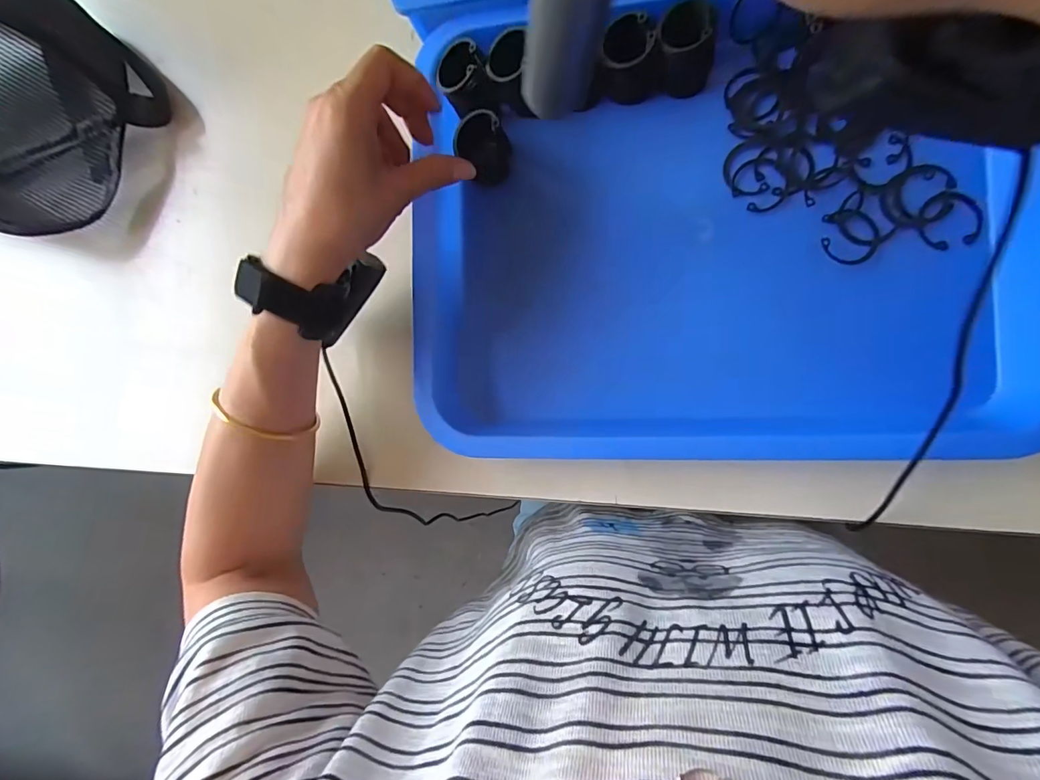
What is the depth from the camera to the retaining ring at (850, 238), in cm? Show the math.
Edges: (821, 239), (882, 239)
Real size across the line of sight ≈ 3.9 cm
Apparent size = 882 − 821 = 61 px
Focal length ≈ 480 px
Distance from the camera = focal length × real size ÷ apparent size = 480 × 3.9 ÷ 61 = 30.7 cm
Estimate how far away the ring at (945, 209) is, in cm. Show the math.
Edges: (919, 219), (983, 219)
Real size across the line of sight ≈ 4.0 cm
Apparent size = 983 − 919 = 64 px
Distance from the camera = focal length × real size ÷ apparent size = 480 × 4.0 ÷ 64 = 30.0 cm
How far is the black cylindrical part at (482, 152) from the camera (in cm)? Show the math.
Edges: (483, 109), (483, 185)
Real size across the line of sight ≈ 5.2 cm
Apparent size = 185 − 109 = 76 px
Distance from the camera = focal length × real size ÷ apparent size = 480 × 5.2 ÷ 76 = 32.8 cm
